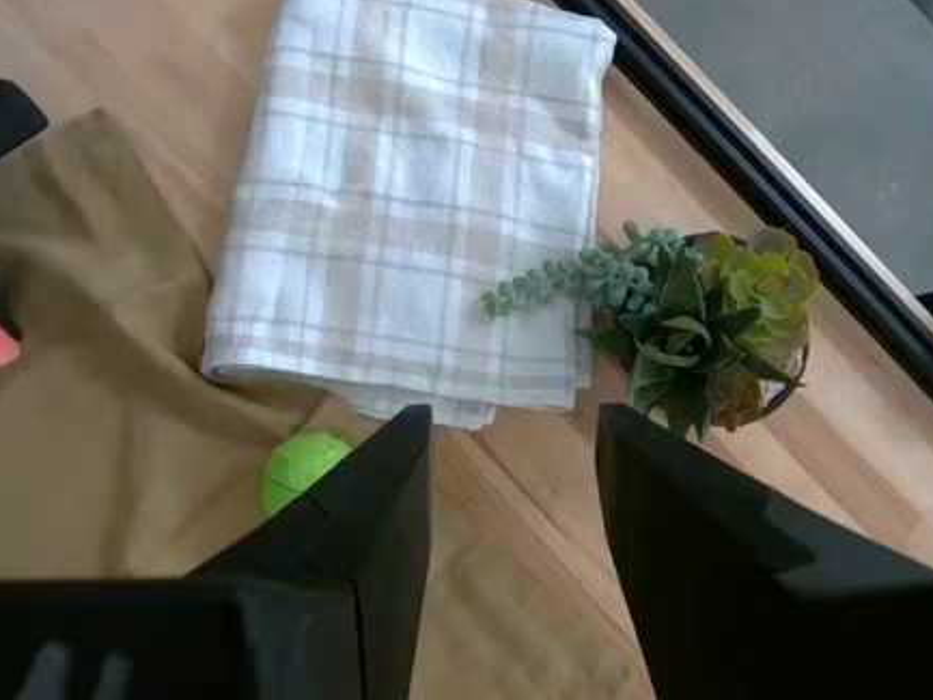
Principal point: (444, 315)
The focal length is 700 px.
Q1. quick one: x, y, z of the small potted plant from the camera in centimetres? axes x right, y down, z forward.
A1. 11.7, -0.6, 33.4

